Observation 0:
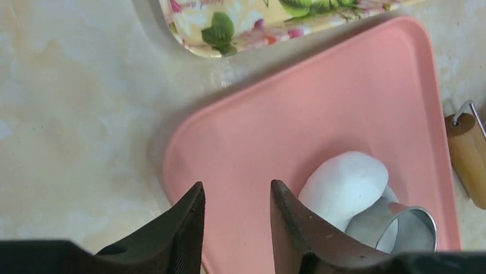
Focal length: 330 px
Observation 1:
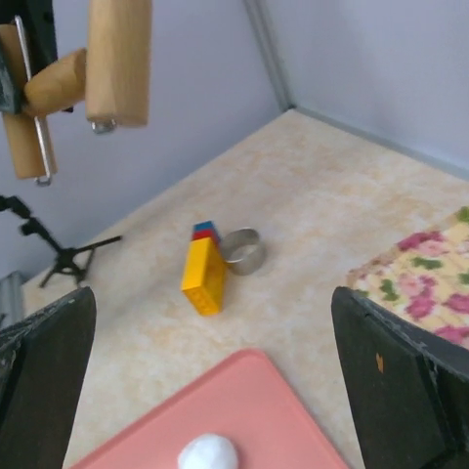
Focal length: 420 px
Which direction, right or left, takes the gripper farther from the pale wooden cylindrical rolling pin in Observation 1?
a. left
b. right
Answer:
b
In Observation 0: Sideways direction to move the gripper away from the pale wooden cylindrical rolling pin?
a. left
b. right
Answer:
a
